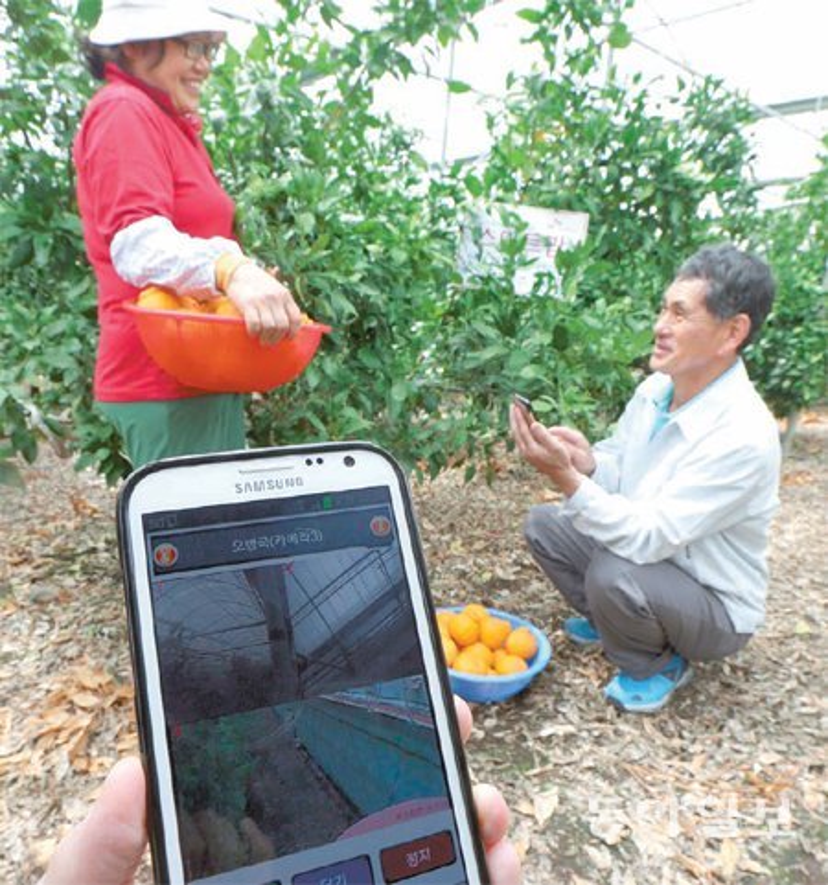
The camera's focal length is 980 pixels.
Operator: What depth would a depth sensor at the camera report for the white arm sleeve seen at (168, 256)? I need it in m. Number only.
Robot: 1.91
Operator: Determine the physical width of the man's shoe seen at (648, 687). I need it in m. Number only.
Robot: 0.09
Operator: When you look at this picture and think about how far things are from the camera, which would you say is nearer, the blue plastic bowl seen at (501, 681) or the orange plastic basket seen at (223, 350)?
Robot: orange plastic basket
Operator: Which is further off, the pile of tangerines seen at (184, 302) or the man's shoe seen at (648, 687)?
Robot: man's shoe
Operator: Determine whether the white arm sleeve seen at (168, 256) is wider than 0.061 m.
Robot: yep
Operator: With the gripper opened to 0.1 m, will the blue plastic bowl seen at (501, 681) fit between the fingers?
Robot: nope
